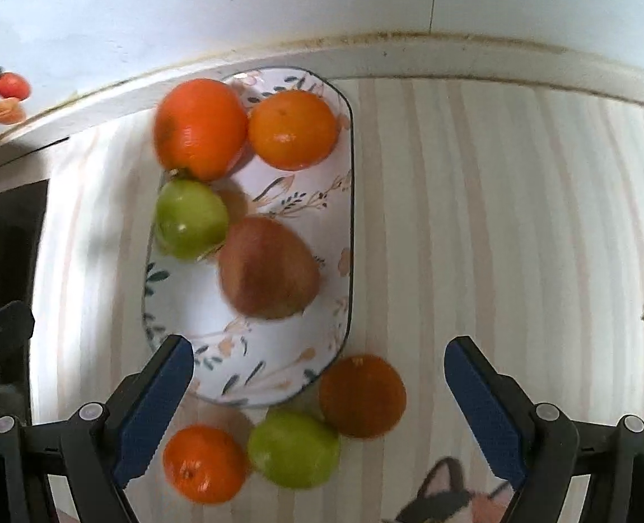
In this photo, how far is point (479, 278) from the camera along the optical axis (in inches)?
9.44

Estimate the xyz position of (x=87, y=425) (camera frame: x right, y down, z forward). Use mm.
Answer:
(-56, 40, 62)

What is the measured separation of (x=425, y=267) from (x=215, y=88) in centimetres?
20.4

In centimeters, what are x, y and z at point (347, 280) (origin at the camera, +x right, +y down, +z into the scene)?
(1.7, 1.3, 22.5)

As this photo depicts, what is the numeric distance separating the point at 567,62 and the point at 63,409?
2.021 feet

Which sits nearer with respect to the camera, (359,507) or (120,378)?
(359,507)

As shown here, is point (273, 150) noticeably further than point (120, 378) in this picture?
No

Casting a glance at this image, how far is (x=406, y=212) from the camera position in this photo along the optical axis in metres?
0.257

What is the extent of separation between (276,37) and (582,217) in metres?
0.310

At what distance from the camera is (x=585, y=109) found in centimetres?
25.2

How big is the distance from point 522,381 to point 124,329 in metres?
0.334

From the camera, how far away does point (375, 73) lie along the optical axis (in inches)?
11.06

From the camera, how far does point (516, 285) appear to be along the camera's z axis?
23.4cm

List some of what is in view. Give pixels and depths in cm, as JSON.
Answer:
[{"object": "red apple", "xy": [268, 269], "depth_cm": 19.2}, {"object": "green fruit", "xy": [293, 448], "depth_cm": 18.8}, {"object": "oval floral plate", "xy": [345, 223], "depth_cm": 24.2}, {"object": "striped tablecloth", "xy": [516, 229], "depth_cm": 24.2}, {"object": "darker orange", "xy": [362, 395], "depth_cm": 19.1}, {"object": "green apple", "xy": [191, 219], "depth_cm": 22.3}]

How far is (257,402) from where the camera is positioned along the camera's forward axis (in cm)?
21.4

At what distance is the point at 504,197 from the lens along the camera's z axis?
9.79 inches

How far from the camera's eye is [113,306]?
27.4 cm
